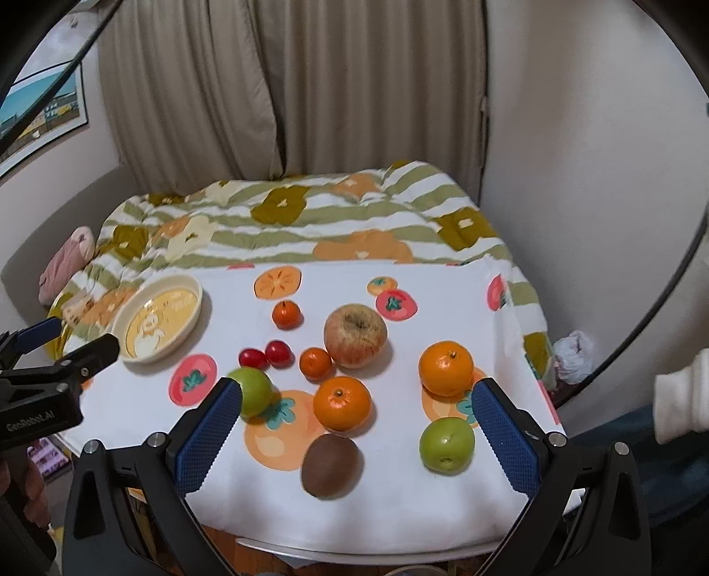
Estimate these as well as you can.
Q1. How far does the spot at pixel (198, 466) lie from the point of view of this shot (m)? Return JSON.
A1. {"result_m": 0.069}

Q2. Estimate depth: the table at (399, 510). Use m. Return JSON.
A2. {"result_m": 0.194}

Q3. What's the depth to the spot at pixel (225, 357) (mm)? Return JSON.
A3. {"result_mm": 332}

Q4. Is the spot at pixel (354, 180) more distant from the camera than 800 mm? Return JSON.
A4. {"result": true}

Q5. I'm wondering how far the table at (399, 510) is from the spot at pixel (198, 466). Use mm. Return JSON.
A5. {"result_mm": 207}

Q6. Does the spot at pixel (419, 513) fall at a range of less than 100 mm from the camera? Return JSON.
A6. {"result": false}

